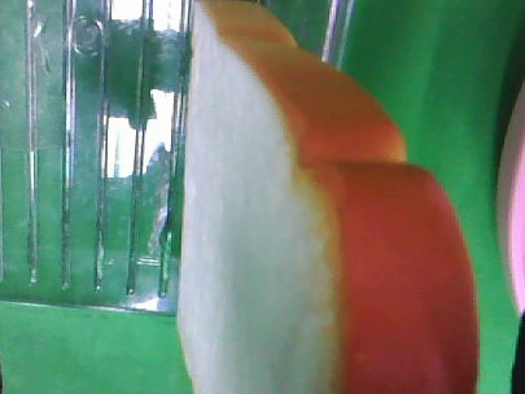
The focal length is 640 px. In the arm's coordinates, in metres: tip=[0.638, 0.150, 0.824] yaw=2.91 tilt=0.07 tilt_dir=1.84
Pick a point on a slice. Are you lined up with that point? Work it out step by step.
Slice: pixel (285, 331)
Going straight down, the gripper lands at: (256, 354)
Error right in the image ~ 0.003 m
Error up in the image ~ 0.024 m
Image right, in the arm's axes = (cos(yaw), sin(yaw)) = (cos(2.91), sin(2.91)) = (-0.973, 0.230)
Image up, in the arm's axes = (-sin(yaw), cos(yaw)) = (-0.230, -0.973)
Move = error right * image right + error up * image up = 0.003 * (-0.973, 0.230) + 0.024 * (-0.230, -0.973) = (-0.008, -0.023) m
Goal = tip + move = (0.638, 0.150) + (-0.008, -0.023) = (0.630, 0.127) m
Distance to move = sqrt((-0.008)**2 + (-0.023)**2) = 0.024 m
Lined up (within 0.02 m)? 0.024 >= 0.02, so no
